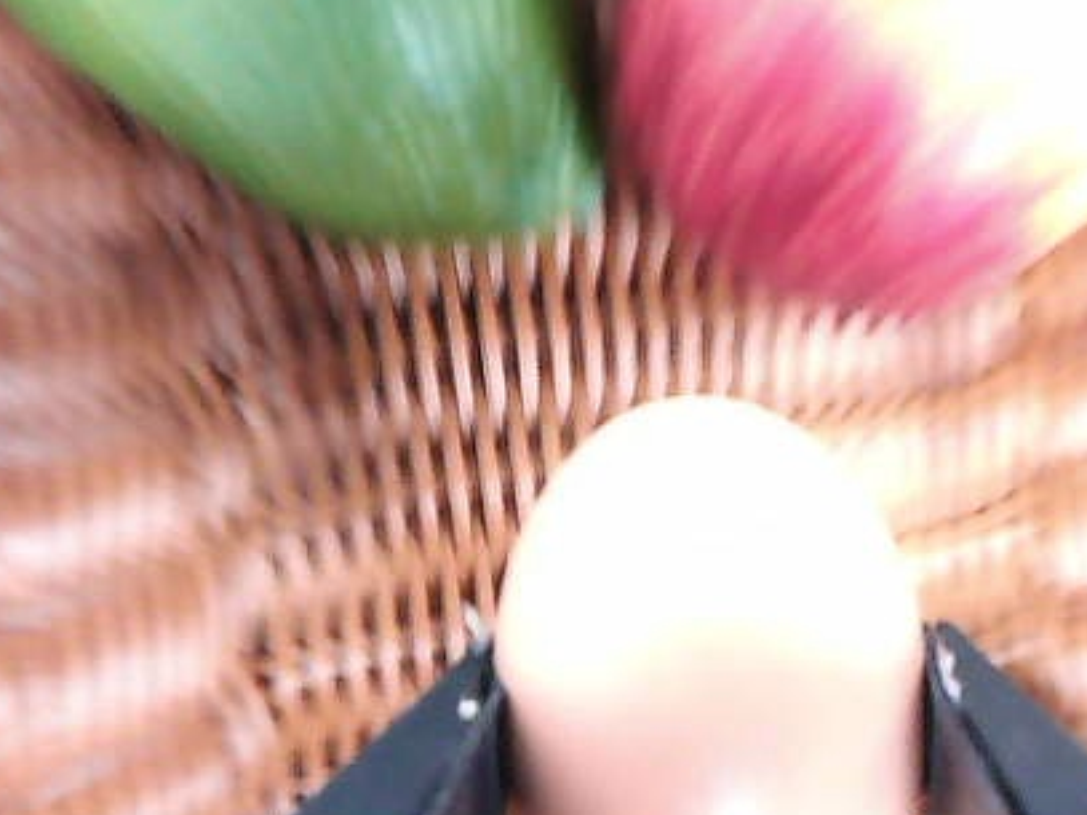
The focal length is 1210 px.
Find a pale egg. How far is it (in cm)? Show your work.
Pixel: (711, 642)
Opposite edges: (508, 696), (920, 696)
Span in the image = 920 − 508 = 412 px
Physical span ≈ 3.5 cm
Depth = focal length × physical span / span in the image = 1210 × 3.5 / 412 = 10.3 cm
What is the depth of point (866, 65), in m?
0.130
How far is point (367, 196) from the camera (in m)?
0.152
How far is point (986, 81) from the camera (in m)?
0.132
